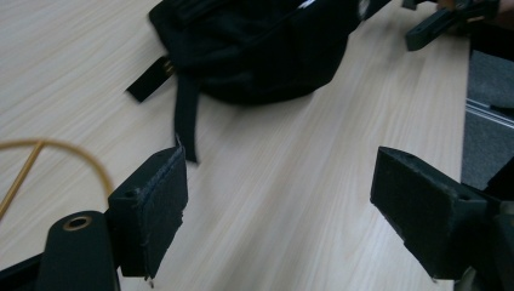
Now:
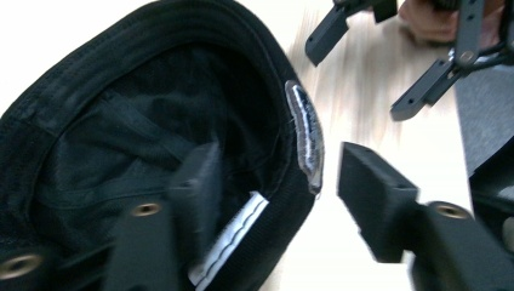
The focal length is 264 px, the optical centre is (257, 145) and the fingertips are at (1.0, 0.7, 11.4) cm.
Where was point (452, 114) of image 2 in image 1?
[463, 78]
